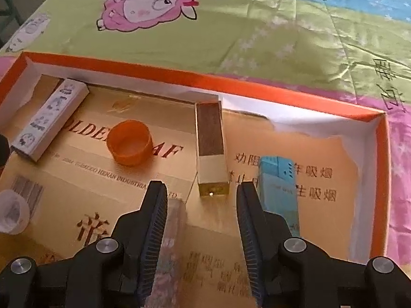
Guess how far the orange cap located at (128, 143) is from the lens.
Answer: 19.4 centimeters
For my lab report, what is the width of the orange cap located at (128, 143)?
Answer: 3.0 centimeters
Estimate how far from the lens the light blue box located at (278, 185) is.
Answer: 16.1 centimeters
From this vantage point, how far off is the patterned box located at (164, 272)?
Answer: 12.8 centimeters
